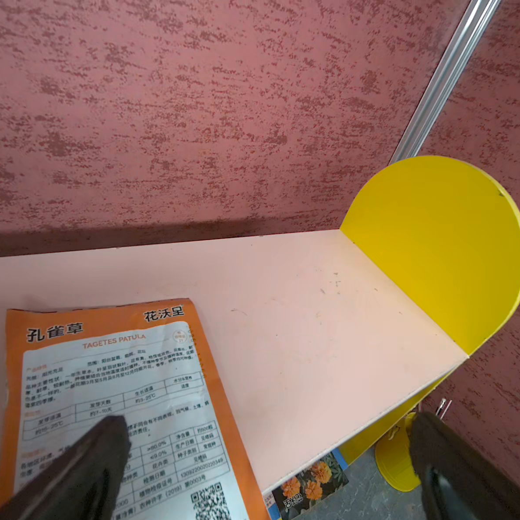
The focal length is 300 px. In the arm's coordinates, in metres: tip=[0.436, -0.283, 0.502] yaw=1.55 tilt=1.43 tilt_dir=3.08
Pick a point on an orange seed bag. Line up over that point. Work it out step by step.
Orange seed bag: pixel (123, 399)
Going straight down, the gripper lands at: (220, 516)
Offset right in the image: about -0.061 m
Offset up in the image: about 0.044 m
Image right, in the arm's axes = (cos(yaw), sin(yaw)) = (cos(1.55), sin(1.55)) = (0.021, 1.000)
Image up, in the arm's axes = (-sin(yaw), cos(yaw)) = (-1.000, 0.021)
Move = offset right * image right + offset up * image up = -0.061 * (0.021, 1.000) + 0.044 * (-1.000, 0.021) = (-0.045, -0.060) m
Target = tip + move = (0.436, -0.283) + (-0.045, -0.060) = (0.391, -0.343) m
Distance to move = sqrt((-0.045)^2 + (-0.060)^2) = 0.075 m
Lined up already (within 0.02 m)? 0.075 >= 0.02, so no
